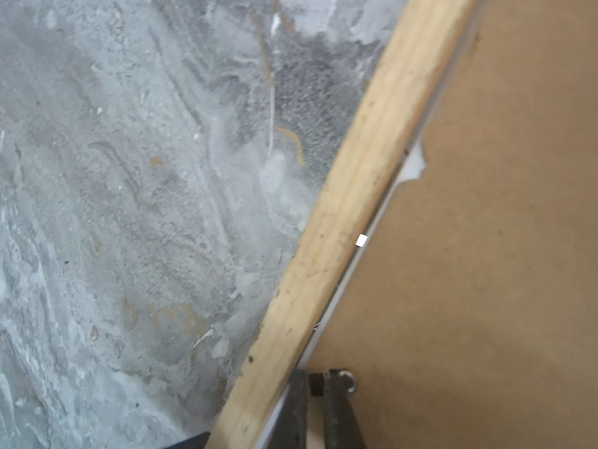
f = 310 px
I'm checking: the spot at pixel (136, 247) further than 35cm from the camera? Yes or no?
No
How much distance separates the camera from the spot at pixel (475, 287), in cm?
7.7
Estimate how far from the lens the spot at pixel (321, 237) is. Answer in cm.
9.1
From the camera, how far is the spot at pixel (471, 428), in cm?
8.0
